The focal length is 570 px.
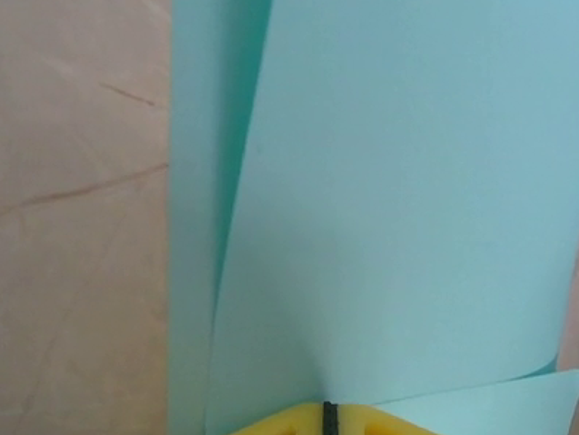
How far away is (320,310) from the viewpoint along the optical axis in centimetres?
8.9

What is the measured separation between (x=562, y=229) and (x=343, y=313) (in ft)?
0.22

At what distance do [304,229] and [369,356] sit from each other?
0.03m

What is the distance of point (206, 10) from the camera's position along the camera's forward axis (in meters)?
0.07

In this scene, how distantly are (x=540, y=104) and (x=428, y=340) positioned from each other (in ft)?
0.18

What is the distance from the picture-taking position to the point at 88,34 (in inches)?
2.57

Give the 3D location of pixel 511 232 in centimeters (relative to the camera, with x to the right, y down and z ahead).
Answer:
(4.7, 0.3, 11.7)

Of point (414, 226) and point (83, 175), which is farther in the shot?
point (414, 226)

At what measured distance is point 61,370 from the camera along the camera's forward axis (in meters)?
0.07

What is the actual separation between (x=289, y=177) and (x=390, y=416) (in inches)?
1.48

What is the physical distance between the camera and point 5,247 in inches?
2.51

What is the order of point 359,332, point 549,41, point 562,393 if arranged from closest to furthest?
point 359,332, point 549,41, point 562,393

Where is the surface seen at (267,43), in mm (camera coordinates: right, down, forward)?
(-3, -24, 78)

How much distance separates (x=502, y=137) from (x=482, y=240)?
21 mm

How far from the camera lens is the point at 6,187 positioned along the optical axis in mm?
63

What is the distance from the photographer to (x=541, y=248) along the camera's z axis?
0.412 ft

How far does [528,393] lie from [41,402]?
10.8 centimetres

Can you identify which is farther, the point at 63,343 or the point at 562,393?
the point at 562,393

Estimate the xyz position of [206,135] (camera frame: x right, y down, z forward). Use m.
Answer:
(-0.011, -0.011, 0.075)

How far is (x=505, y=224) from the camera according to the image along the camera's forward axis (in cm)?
11.6

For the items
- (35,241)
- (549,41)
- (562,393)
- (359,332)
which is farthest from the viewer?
(562,393)

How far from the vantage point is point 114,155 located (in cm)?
6.9
